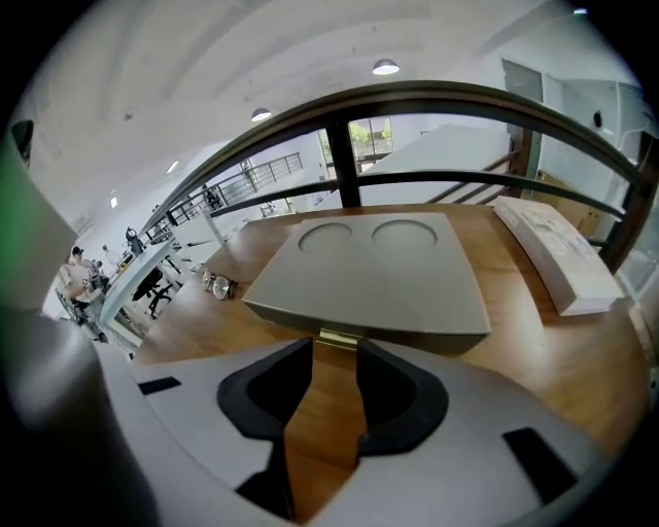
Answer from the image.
depth of the box at [366, 272] (m) = 0.157
point [449, 311] distance to camera (m) = 0.103
point [334, 246]-point [254, 229] closer to camera = point [334, 246]
point [349, 375] distance from viewpoint (m) = 0.132
point [346, 286] depth value (m) = 0.149
